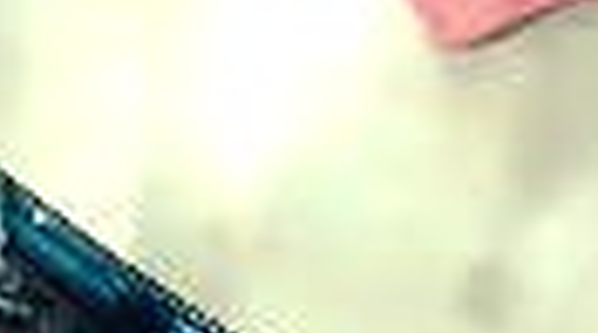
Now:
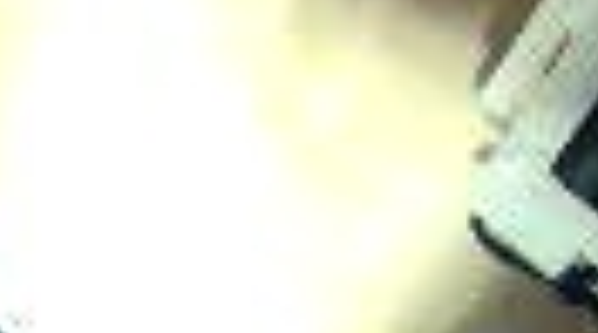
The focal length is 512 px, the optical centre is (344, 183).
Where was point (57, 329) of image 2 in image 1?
[78, 192]
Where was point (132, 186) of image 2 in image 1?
[99, 117]
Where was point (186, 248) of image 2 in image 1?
[122, 139]
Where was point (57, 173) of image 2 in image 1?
[70, 116]
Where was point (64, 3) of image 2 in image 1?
[61, 42]
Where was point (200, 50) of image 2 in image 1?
[114, 59]
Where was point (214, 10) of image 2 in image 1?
[116, 42]
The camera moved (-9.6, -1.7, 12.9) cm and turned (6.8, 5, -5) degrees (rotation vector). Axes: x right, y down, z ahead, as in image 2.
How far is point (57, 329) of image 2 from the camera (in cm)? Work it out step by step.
In image 1: (78, 192)
Lens distortion: too large to triangulate
Estimated depth ≈ 12.4 cm
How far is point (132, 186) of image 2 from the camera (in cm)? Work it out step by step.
In image 1: (99, 117)
Lens distortion: too large to triangulate
Estimated depth ≈ 10.5 cm
